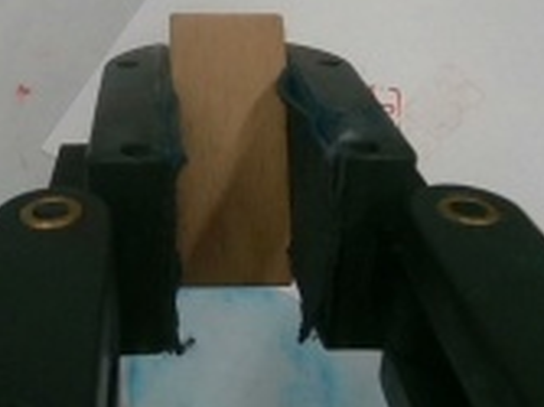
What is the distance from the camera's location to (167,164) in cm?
8.1

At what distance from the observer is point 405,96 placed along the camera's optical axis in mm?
183

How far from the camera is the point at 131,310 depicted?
86 mm

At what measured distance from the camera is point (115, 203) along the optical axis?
8.1cm

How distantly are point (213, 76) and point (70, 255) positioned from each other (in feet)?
0.136

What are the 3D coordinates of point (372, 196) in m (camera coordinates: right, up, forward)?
(0.012, 0.001, 0.086)

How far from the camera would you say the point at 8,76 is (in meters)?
0.173

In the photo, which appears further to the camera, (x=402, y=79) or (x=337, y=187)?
(x=402, y=79)

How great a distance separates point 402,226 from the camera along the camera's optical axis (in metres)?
0.084

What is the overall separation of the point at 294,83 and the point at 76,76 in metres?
0.091

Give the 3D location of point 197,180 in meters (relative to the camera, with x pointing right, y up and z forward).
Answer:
(-0.011, 0.003, 0.102)

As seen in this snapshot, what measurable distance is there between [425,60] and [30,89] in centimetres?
10.2

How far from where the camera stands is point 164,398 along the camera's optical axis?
15.8 centimetres

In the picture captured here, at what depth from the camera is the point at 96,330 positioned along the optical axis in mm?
61

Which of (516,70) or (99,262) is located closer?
(99,262)

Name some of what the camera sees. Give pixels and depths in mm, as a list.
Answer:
- wooden stamp block (229,144): 102 mm

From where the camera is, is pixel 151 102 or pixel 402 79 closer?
pixel 151 102
